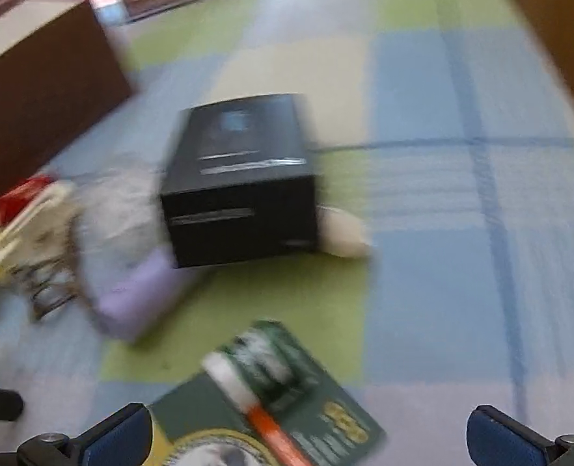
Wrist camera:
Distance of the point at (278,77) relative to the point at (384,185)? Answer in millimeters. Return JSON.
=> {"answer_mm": 172}
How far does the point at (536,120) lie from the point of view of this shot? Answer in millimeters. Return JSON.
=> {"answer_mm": 317}
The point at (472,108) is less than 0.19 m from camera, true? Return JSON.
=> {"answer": false}
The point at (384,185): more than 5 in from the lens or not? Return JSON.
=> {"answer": true}
